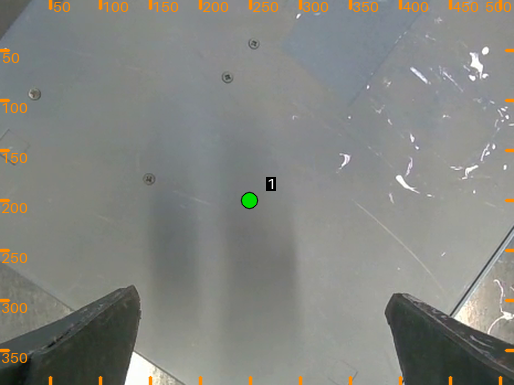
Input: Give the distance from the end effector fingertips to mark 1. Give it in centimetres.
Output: 9.6 cm
